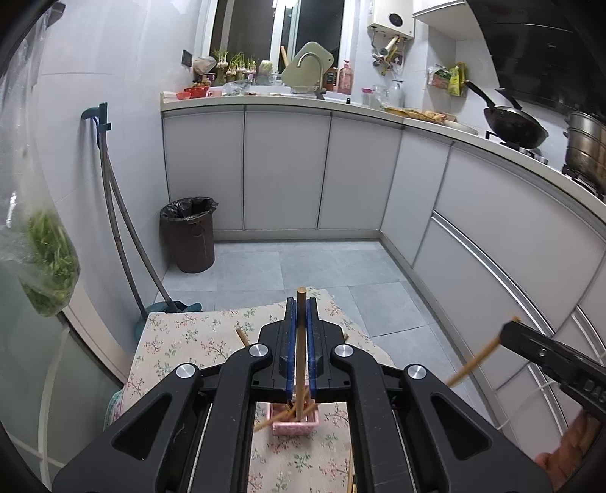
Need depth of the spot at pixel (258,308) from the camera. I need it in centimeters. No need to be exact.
56 centimeters.
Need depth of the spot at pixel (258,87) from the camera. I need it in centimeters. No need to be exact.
125 centimeters.
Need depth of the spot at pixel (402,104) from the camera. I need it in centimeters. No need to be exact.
133 centimeters.
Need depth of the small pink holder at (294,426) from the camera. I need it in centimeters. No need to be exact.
27 centimeters.
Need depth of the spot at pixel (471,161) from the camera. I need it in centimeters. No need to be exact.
65 centimeters.
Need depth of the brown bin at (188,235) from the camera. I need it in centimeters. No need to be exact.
92 centimeters.
